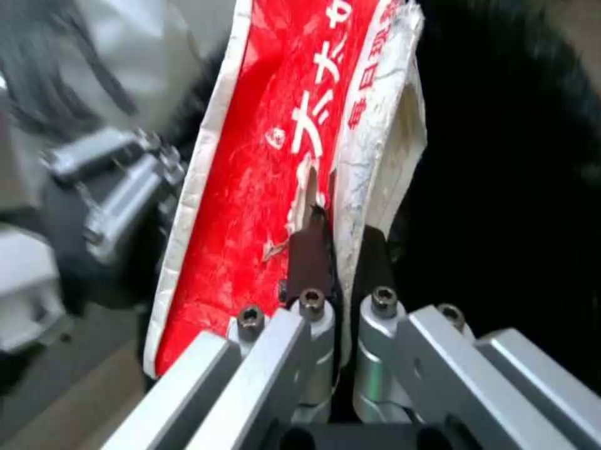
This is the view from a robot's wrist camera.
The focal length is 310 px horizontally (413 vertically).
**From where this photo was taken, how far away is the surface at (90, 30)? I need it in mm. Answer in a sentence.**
From the lens, the surface at (90, 30) is about 302 millimeters away.

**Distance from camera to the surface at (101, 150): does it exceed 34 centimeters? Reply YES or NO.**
NO

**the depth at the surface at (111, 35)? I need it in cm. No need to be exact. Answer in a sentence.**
In camera coordinates, the surface at (111, 35) has a depth of 31 centimeters.

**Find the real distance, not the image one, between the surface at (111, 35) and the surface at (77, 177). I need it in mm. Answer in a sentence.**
As the crow flies, the surface at (111, 35) to the surface at (77, 177) is 218 millimeters.

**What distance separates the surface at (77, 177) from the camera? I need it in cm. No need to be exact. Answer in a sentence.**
The surface at (77, 177) has a depth from the camera of 16 centimeters.

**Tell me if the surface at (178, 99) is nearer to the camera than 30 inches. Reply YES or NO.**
YES

